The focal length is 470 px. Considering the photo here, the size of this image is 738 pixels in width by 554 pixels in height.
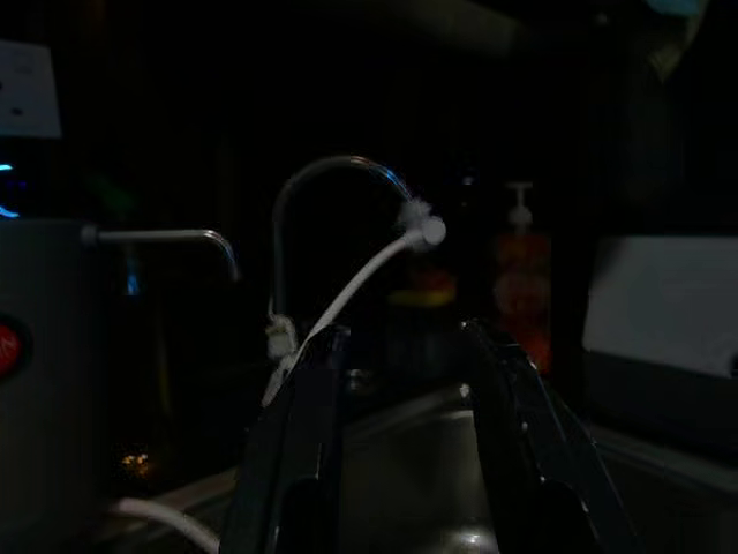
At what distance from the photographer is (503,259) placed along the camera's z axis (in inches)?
27.25

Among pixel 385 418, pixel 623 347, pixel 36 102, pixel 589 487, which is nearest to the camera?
pixel 589 487

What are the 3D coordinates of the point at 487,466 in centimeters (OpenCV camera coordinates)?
(2.1, 3.6, 8.6)

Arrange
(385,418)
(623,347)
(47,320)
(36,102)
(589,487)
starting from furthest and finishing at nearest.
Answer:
(623,347) → (385,418) → (36,102) → (47,320) → (589,487)

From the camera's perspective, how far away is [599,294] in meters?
0.79

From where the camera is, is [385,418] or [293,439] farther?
[385,418]

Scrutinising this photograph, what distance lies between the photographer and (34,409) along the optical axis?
1.087 feet

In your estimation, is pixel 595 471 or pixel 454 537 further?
pixel 454 537

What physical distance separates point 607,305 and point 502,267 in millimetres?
224

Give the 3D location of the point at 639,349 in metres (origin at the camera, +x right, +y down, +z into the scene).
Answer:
(0.424, 0.121, 0.738)

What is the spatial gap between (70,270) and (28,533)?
191 millimetres

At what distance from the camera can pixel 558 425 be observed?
70 millimetres

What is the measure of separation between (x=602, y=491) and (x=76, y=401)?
0.40m

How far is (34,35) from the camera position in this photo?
16.80 inches

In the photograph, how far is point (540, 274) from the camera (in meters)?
0.68

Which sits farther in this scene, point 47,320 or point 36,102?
point 36,102

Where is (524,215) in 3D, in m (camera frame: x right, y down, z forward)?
(0.223, -0.085, 0.686)

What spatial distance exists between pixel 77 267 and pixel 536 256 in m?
0.56

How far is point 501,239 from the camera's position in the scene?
70.5 centimetres

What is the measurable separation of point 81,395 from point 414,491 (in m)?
0.39

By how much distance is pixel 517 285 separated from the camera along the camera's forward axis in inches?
26.85

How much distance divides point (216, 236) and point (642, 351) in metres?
0.68

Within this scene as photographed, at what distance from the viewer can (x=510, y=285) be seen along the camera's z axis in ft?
2.25
